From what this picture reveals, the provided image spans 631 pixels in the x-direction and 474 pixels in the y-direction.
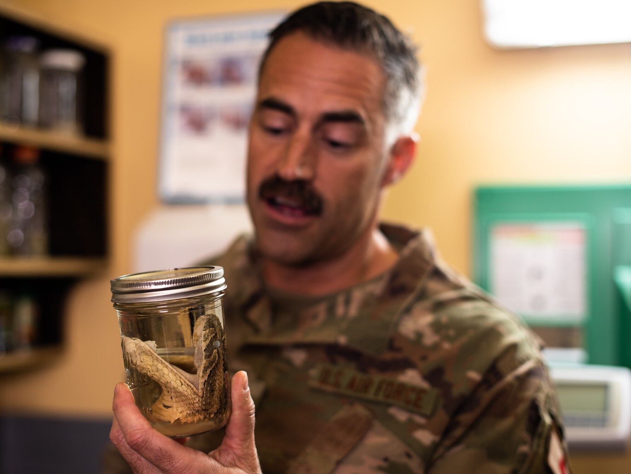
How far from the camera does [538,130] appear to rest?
1.58m

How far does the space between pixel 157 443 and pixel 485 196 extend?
3.83 ft

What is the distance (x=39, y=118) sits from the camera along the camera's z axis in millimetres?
1774

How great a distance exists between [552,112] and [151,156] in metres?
1.12

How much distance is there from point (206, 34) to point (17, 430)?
4.37 feet

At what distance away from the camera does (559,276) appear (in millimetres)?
1520

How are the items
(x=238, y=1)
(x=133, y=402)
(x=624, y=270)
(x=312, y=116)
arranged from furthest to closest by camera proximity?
(x=238, y=1)
(x=624, y=270)
(x=312, y=116)
(x=133, y=402)

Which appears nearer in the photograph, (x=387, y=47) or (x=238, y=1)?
(x=387, y=47)

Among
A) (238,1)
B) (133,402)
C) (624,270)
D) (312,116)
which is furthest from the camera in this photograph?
(238,1)

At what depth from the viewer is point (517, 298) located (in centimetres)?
154

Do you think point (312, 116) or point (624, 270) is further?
point (624, 270)

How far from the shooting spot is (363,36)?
111 cm

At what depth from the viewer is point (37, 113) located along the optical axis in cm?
175

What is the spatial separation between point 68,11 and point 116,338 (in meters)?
1.02

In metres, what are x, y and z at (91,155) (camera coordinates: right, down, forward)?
(-0.65, -0.24, 1.89)

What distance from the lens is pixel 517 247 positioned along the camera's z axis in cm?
155

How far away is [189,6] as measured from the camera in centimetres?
190

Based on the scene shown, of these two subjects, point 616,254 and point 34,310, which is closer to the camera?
point 616,254

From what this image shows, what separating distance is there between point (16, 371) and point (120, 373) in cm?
36

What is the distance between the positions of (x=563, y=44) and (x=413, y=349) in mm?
898

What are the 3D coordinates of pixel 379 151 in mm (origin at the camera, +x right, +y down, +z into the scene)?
(110, -148, 1132)

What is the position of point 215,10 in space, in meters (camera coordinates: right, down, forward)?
(-0.29, -0.65, 1.88)

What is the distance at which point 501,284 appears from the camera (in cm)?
156
